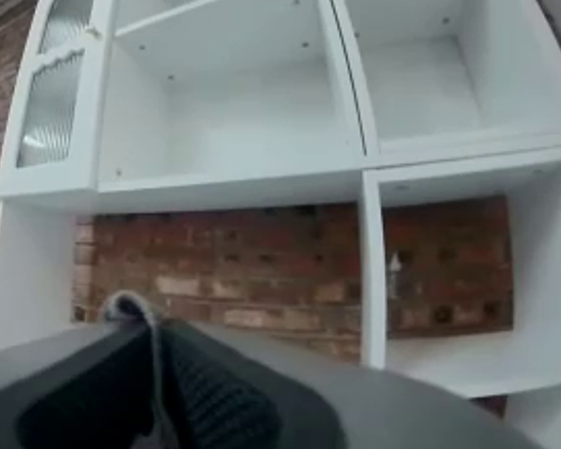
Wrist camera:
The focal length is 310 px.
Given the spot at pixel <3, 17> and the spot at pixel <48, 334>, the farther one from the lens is the spot at pixel <3, 17>.
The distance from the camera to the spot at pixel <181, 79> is 670 mm.
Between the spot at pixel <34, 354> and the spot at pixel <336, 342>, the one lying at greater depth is the spot at pixel <336, 342>.
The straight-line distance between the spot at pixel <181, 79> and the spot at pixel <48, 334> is 730 mm.
